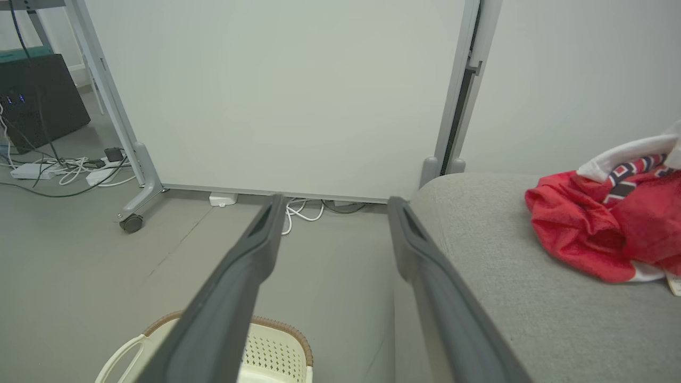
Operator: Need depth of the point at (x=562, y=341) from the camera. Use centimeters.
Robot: 20.2
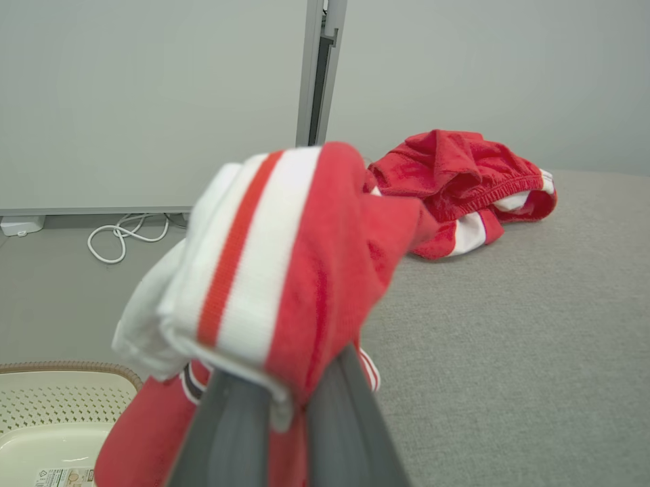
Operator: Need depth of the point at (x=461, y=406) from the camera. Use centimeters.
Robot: 23.3
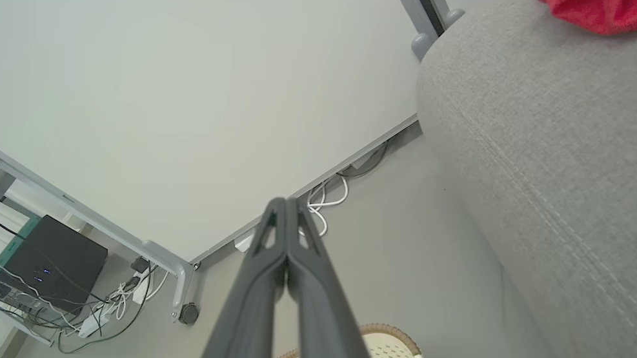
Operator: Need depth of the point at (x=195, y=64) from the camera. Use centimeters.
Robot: 66.0
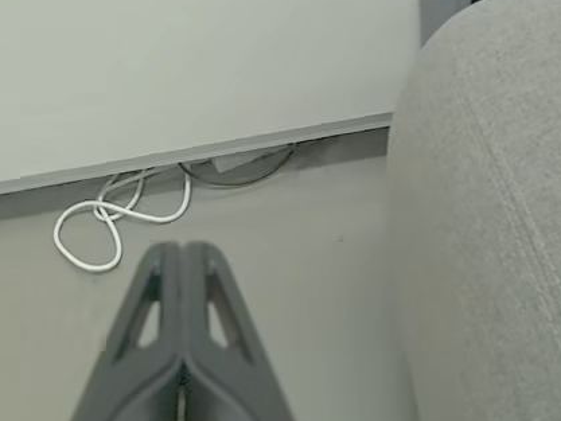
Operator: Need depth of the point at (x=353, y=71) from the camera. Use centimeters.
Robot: 79.3
